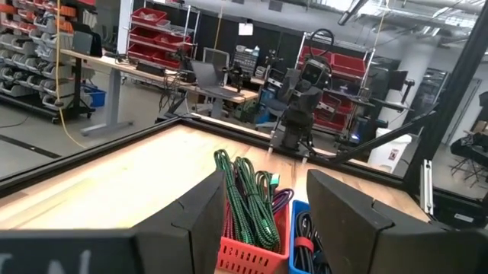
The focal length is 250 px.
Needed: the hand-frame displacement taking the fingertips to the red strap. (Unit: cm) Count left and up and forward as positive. (-6.0, -17.3, +15.1)
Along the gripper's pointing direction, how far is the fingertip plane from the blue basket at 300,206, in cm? 23.3
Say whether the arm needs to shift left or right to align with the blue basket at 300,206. right
